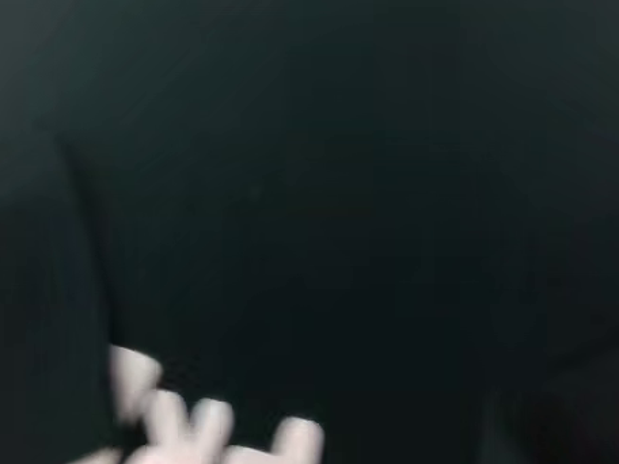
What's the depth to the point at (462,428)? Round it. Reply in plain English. From where the picture was taken, the point at (462,428) is about 28 centimeters away.
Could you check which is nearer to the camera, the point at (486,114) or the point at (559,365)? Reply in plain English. Of the point at (486,114) and the point at (559,365), the shallower in depth is the point at (559,365).
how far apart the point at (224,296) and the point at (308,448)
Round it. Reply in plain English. The actual distance between the point at (224,296) and the point at (308,448) is close to 7 centimeters.
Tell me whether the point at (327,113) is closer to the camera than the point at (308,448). No.
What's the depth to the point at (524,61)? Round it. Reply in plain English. The estimated depth of the point at (524,61) from the camera is 35 centimeters.
